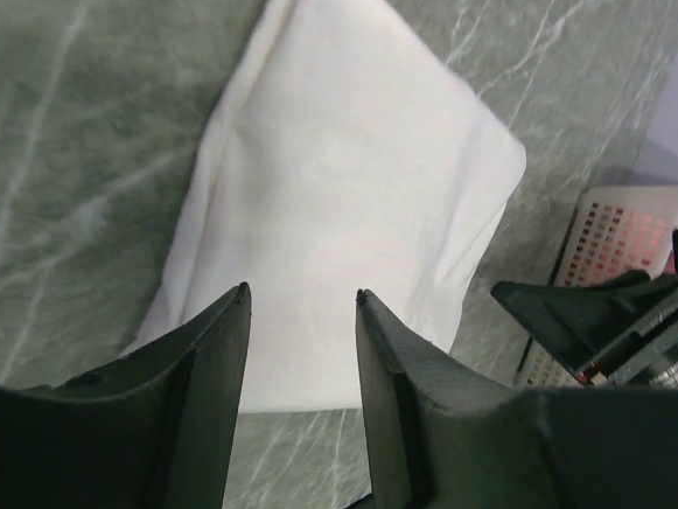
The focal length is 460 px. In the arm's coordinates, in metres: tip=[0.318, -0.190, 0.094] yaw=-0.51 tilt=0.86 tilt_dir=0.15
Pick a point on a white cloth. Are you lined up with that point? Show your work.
White cloth: at (354, 169)
Spot straight below the gripper: (183, 228)
Offset right in the picture: about 0.097 m
Offset up in the picture: about 0.014 m
Picture right, in the arm's axes = (cos(yaw), sin(yaw)) = (cos(-0.51), sin(-0.51)) = (0.873, -0.488)
Picture up, in the arm's axes = (-sin(yaw), cos(yaw)) = (0.488, 0.873)
Move = offset right * picture right + offset up * picture up = 0.097 * (0.873, -0.488) + 0.014 * (0.488, 0.873) = (0.092, -0.035) m
Goal = tip + move = (0.318, -0.190) + (0.092, -0.035) = (0.410, -0.225) m
Distance to move = sqrt(0.092^2 + (-0.035)^2) = 0.098 m
Lined up (within 0.02 m)? 0.098 >= 0.02, so no
